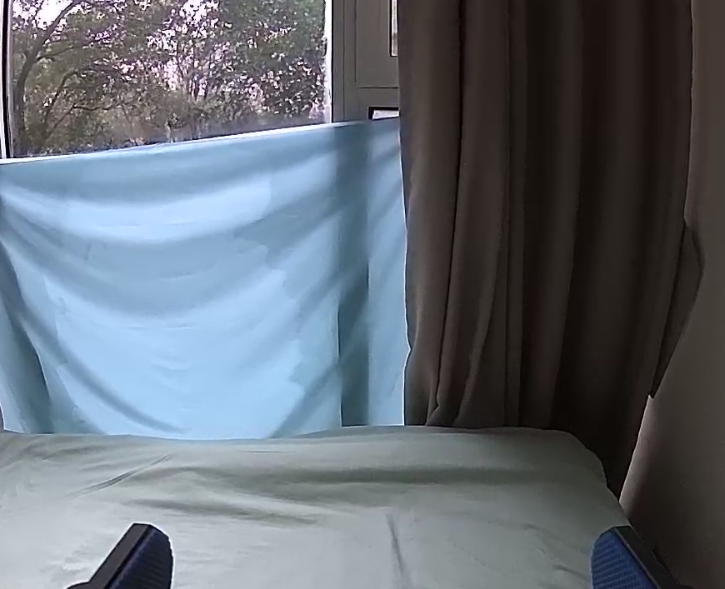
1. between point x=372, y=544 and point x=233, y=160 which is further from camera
Point x=233, y=160, I'd say.
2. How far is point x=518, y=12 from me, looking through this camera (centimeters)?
About 75.7 centimetres from the camera.
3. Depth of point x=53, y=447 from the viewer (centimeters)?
I'd say 94.1 centimetres.
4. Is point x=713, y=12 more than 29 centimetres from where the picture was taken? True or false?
true
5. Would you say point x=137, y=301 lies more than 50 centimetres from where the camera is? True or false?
true
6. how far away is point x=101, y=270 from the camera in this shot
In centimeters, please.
The camera is 108.7 centimetres from point x=101, y=270.
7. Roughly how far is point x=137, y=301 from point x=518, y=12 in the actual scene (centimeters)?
Just about 98.7 centimetres.
